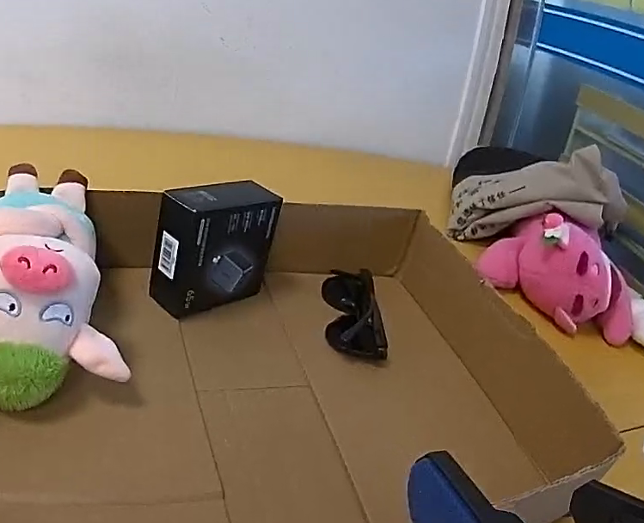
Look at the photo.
[INFO] depth at the pig plush @ x=30, y=291: 10.9 in.
[INFO] the pink plush @ x=559, y=273 camera depth: 23.6 in.
[INFO] extra depth of the shallow cardboard box @ x=499, y=325 over pixel x=476, y=458: 2.9 in.
[INFO] depth at the black charger box @ x=215, y=248: 16.4 in.
[INFO] pixel x=209, y=143 distance from viewpoint: 37.1 in.
[INFO] depth to pixel x=346, y=135: 42.4 in.
[INFO] more distant of pixel x=389, y=243 / pixel x=325, y=113: Pixel x=325, y=113.
